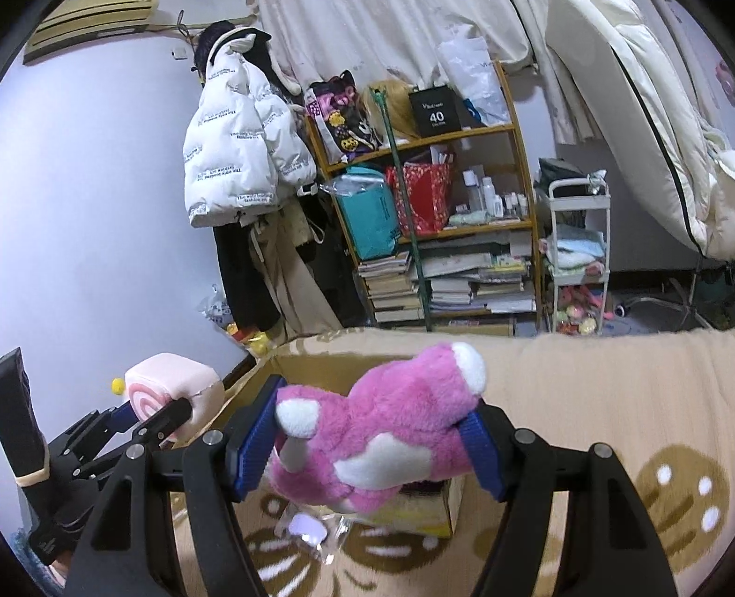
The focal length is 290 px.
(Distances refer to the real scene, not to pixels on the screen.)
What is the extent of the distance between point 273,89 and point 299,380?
1052 mm

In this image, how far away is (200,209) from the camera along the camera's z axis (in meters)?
0.69

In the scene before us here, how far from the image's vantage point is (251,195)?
2.492 feet

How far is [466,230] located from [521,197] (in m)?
0.24

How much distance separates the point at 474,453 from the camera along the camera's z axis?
82 mm

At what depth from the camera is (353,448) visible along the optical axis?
99 mm

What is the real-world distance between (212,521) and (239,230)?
107.9 centimetres

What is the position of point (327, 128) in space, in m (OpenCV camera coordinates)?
(-0.139, -0.587, 0.869)

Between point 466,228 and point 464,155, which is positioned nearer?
point 466,228

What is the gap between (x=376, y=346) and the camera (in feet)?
1.70

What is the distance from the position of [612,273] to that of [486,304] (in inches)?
27.48

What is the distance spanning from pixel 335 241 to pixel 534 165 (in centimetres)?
89.7

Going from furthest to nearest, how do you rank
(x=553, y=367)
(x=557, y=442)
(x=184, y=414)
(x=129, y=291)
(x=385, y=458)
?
(x=129, y=291)
(x=553, y=367)
(x=557, y=442)
(x=184, y=414)
(x=385, y=458)

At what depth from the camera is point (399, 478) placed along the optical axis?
0.327 ft

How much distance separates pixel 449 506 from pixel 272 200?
871mm

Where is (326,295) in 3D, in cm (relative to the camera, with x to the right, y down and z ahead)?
(-17.4, -1.4, 121.4)

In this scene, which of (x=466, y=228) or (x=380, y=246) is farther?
(x=380, y=246)

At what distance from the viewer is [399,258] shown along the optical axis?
3.437 feet

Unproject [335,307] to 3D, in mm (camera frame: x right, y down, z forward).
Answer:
(-138, 38, 1232)

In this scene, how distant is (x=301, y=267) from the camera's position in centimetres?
111.3

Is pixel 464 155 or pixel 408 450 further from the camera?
pixel 464 155

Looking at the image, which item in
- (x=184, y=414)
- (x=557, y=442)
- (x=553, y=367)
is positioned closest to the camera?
(x=184, y=414)

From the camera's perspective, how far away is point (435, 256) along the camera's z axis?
1.06 meters
